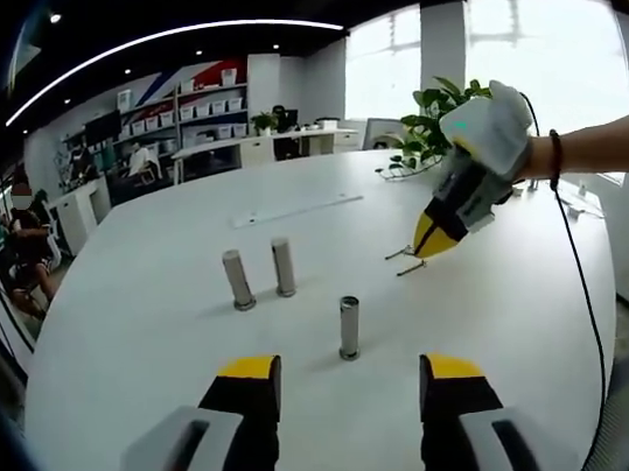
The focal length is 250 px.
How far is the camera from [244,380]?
8.1cm

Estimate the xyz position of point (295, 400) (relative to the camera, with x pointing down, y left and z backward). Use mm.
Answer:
(126, 18, -160)

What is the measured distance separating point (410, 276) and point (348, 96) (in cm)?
450.1

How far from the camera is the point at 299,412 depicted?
5.93 inches

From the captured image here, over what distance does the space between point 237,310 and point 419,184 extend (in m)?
0.606

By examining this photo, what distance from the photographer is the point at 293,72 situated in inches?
194.25

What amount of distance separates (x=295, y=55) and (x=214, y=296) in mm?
6294

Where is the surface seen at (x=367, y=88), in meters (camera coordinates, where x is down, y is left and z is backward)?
(-2.429, -0.781, -3.464)

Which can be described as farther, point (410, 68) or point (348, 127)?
point (348, 127)

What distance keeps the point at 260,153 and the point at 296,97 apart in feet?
10.860

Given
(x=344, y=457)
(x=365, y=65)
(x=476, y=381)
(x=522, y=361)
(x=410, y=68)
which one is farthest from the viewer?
(x=365, y=65)

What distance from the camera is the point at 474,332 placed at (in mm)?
194

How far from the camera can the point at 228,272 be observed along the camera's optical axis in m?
0.239

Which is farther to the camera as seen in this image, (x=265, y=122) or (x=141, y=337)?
(x=265, y=122)

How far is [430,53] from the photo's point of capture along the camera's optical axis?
209.5cm

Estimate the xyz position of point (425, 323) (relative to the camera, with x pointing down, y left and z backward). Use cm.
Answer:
(8.8, -10.9, -21.8)

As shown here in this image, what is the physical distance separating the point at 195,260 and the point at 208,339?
6.75 inches

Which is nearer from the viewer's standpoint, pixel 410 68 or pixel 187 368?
pixel 187 368

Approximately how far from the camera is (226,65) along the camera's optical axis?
14.030 feet

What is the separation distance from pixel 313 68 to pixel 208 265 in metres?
5.808

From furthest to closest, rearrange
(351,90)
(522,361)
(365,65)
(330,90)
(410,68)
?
(330,90) → (351,90) → (365,65) → (410,68) → (522,361)

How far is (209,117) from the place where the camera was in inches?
172.83

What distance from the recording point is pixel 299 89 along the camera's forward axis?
16.865 feet
